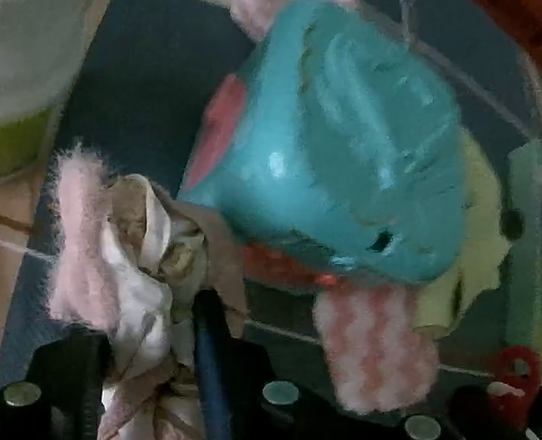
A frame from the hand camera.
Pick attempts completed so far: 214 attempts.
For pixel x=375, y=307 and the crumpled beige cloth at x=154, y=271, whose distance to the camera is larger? pixel x=375, y=307
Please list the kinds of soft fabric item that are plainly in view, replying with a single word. Cloth
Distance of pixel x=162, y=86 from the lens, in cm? roughly 19.2 centimeters
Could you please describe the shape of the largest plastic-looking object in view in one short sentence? It is a chunky, boxy form with rounded corners.
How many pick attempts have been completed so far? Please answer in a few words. 214 attempts
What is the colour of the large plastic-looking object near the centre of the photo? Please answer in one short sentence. The large object is teal.
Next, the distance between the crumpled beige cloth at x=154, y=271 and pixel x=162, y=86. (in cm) roughly 11.2 centimeters
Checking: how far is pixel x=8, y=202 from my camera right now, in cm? roughly 14.6 centimeters
